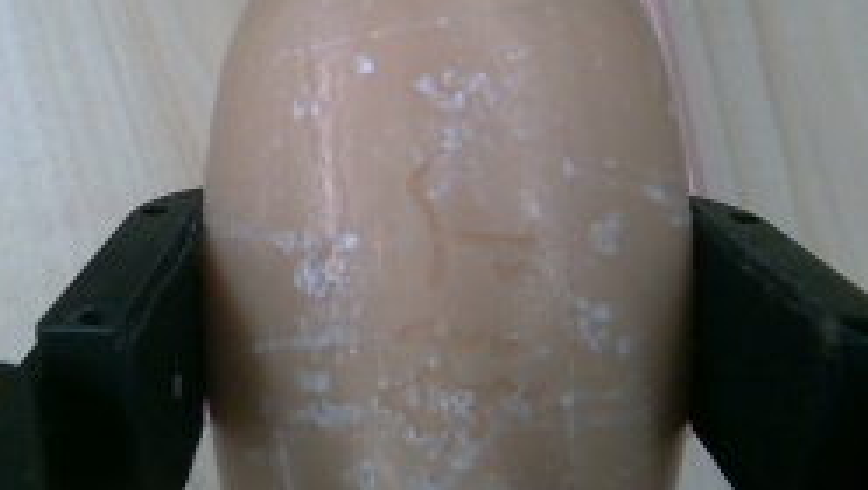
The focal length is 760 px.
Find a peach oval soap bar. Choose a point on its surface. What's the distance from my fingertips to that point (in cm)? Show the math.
Where the fingertips would meet: at (423, 229), depth: about 11.2 cm
Peach oval soap bar: at (449, 260), depth: about 6.9 cm
Forward = object depth - fingertip depth = 6.9 - 11.2 = -4.3 cm
Right of the fingertips: about -0.1 cm
Down from the fingertips: about 0.0 cm
Total distance = sqrt(forward^2 + right^2 + down^2) = sqrt((-4.3)^2 + (-0.1)^2 + 0.0^2) = 4.3 cm
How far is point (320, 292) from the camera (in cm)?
7.0
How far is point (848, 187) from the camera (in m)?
0.20
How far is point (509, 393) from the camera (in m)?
0.07
